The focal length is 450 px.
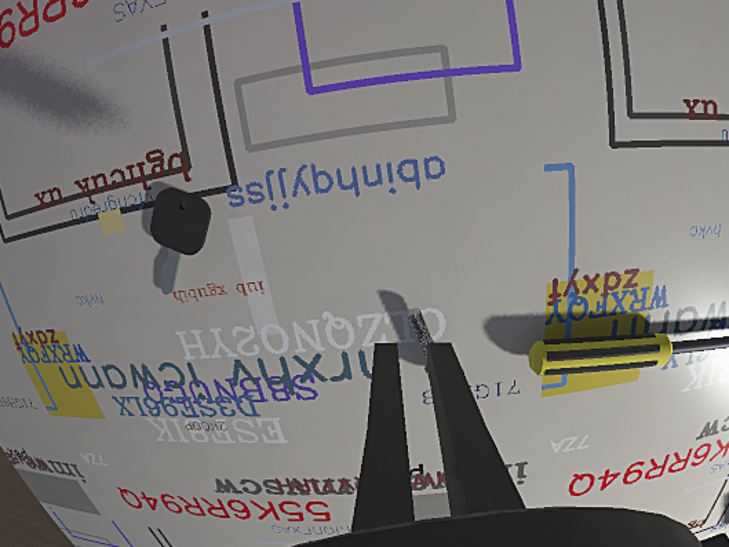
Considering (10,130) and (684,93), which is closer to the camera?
(684,93)

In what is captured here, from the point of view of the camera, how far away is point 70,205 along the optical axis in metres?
0.19

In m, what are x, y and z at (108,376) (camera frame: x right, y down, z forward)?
(-0.147, 0.059, 0.224)

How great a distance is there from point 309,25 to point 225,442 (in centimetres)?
21.5

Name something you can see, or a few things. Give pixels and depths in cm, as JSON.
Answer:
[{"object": "key", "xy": [178, 229], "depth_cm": 18.3}, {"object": "screwdriver", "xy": [622, 352], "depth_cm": 17.7}, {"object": "bolt", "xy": [421, 329], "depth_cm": 18.7}]

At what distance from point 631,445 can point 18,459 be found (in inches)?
17.85

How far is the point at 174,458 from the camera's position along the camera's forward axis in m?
0.24

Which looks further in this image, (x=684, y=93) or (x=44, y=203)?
(x=44, y=203)

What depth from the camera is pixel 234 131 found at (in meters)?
0.17

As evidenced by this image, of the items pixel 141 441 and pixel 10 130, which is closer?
pixel 10 130

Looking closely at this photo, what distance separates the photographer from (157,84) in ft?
0.53

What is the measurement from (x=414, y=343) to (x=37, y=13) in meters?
0.24

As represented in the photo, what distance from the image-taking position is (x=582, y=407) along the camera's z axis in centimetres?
20.8

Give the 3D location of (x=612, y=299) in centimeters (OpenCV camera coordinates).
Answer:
(11.4, 1.2, 18.4)

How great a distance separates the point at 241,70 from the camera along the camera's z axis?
0.16m

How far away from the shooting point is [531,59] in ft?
0.49

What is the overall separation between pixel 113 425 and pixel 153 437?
1.15 inches

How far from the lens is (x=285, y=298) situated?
19.5 cm
